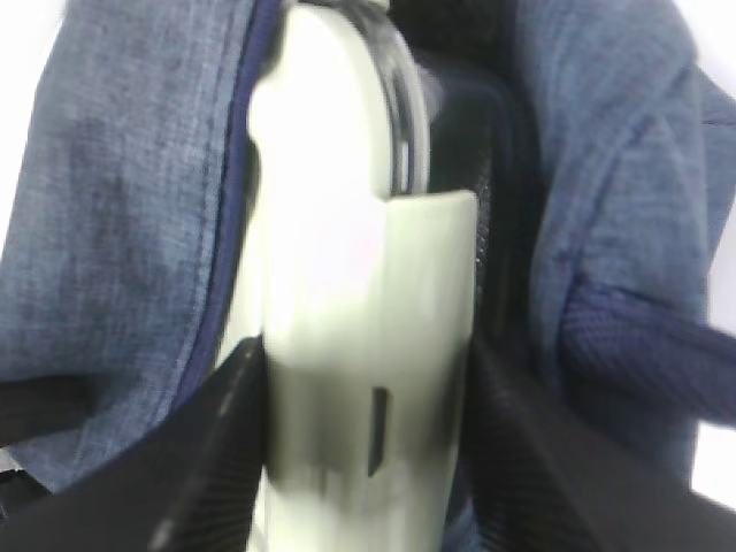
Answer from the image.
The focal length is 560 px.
**Question:** For my depth test, please say which of the spot at pixel x=450, y=413 and the spot at pixel x=178, y=453 is the farther object.
**Answer:** The spot at pixel x=450, y=413

**Question:** How far off is the spot at pixel x=358, y=472 from whoever took this picture?
**Answer:** 9.8 cm

**Question:** Find the depth of the spot at pixel x=330, y=78.
**Answer:** 9.0 cm

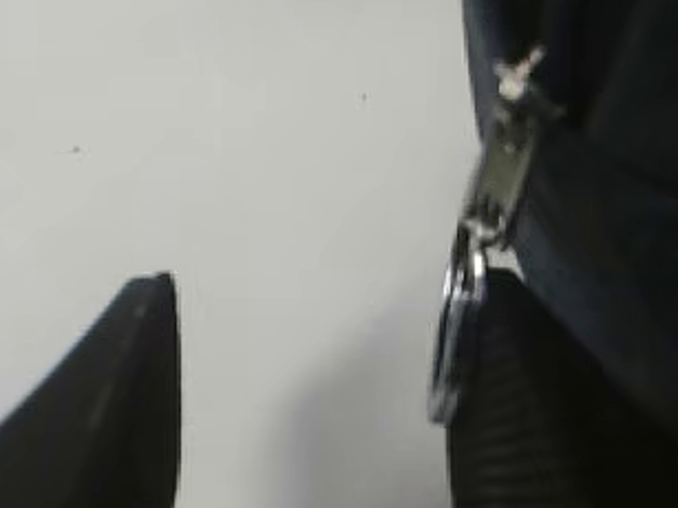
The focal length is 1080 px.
**Question:** For my depth test, please say which of the spot at pixel x=528, y=323 and the spot at pixel x=164, y=224 is the farther object.
**Answer:** The spot at pixel x=164, y=224

**Question:** How far off is the spot at pixel x=224, y=482 from whoever took this picture?
**Answer:** 18.0 cm

**Question:** Find the depth of the spot at pixel x=115, y=191.
**Answer:** 20.8 cm

